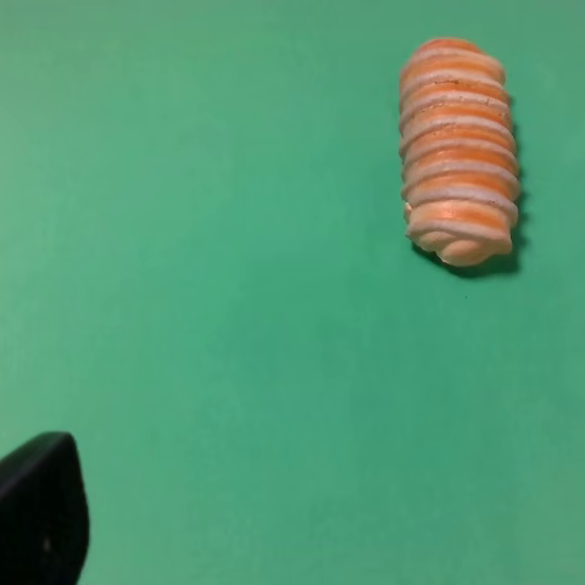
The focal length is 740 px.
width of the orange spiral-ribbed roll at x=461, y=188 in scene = 6.2 cm.
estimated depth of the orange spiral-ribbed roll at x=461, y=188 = 38.2 cm.
